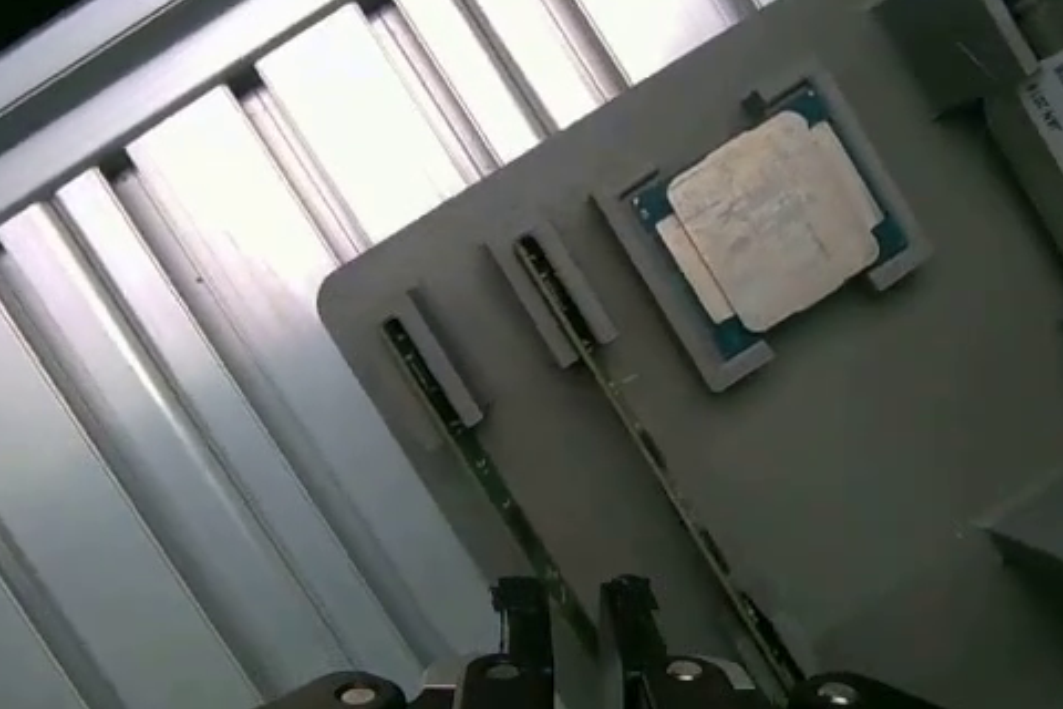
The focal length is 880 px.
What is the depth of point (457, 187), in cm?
22.4
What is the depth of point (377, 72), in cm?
22.4
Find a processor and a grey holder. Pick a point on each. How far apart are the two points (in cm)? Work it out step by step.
Processor: at (773, 222), depth: about 20.6 cm
Grey holder: at (922, 437), depth: about 22.2 cm
Offset in the image plane: about 6.8 cm
Depth offset = 22.2 - 20.6 = 1.6 cm
Straight-line distance = sqrt(offset in the image plane^2 + depth offset^2) = sqrt(6.8^2 + 1.6^2) = 7.0 cm
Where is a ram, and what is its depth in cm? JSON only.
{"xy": [641, 442], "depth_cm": 21.4}
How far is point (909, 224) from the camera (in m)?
0.210
